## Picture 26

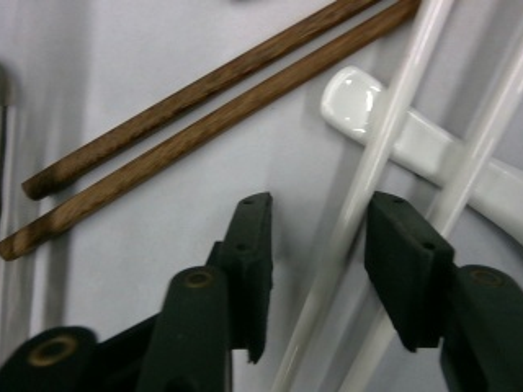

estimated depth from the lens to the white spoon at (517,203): 9.6 cm
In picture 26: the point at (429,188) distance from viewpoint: 10.4 cm
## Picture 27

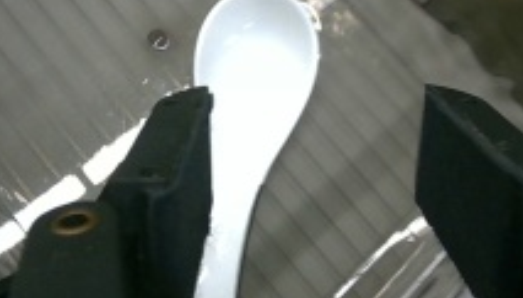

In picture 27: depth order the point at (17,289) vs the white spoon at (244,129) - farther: The white spoon at (244,129)
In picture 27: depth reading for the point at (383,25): 21.6 cm
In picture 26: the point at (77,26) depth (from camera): 11.5 cm
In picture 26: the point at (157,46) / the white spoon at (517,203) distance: 11.7 cm
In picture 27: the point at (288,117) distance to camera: 19.1 cm
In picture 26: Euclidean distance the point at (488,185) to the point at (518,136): 1.8 cm
